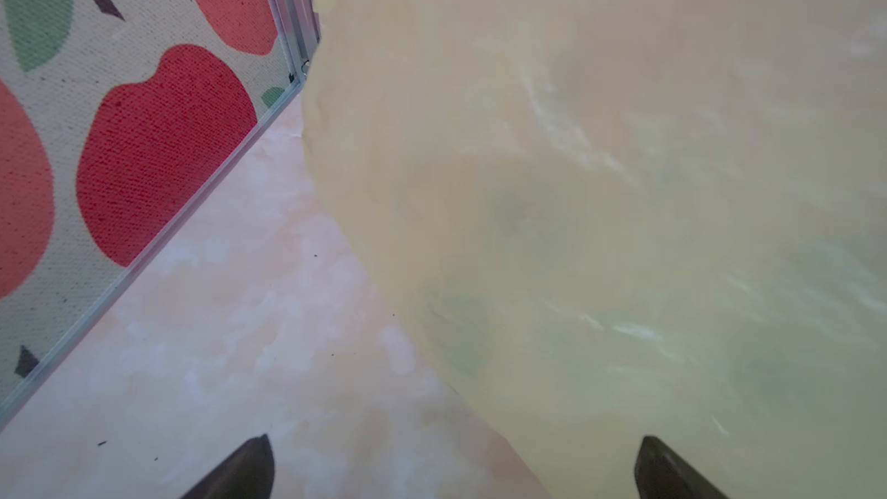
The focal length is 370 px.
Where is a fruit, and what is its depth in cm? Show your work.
Position in the image: (173, 124)
Opposite edges: (83, 217), (223, 63)
Span in pixels = sqrt((223 - 83)^2 + (217 - 63)^2) = 208 px
Physical span ≈ 16.3 cm
Depth = focal length * physical span / span in pixels = 370 * 16.3 / 208 = 29.0 cm
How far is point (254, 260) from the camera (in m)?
0.217
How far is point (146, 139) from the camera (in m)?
0.272
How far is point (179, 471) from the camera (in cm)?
15.0
